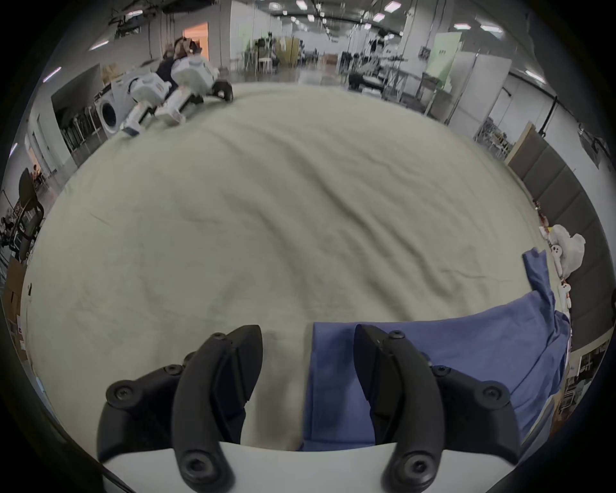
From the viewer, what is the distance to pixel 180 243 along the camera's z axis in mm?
139

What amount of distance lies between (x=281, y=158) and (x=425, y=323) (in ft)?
0.784

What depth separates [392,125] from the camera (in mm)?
360

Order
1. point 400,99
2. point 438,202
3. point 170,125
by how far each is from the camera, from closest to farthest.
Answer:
point 438,202, point 170,125, point 400,99

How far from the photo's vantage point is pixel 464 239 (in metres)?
0.180

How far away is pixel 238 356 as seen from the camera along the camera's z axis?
0.076 metres

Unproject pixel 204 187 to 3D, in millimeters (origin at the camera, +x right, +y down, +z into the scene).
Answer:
(-117, -67, 177)

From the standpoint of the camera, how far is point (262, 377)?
0.313 feet

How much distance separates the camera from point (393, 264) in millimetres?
149

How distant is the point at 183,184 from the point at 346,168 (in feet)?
0.678

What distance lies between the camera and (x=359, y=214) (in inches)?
6.92

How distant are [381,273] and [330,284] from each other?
46 mm

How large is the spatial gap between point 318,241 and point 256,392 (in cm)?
12.5

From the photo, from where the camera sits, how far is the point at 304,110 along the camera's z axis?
1.095 feet

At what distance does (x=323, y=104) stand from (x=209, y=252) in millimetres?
460

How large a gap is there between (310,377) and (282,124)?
358 millimetres

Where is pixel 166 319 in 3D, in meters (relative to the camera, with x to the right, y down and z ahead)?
(-0.108, 0.056, 0.104)

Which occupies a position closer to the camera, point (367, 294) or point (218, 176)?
point (367, 294)

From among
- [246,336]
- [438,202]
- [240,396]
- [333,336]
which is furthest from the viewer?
[438,202]

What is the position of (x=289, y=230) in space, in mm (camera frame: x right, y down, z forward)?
(-16, -14, 157)

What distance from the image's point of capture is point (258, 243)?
0.482 ft

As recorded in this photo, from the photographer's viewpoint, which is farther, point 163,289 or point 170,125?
point 170,125

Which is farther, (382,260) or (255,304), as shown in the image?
(382,260)
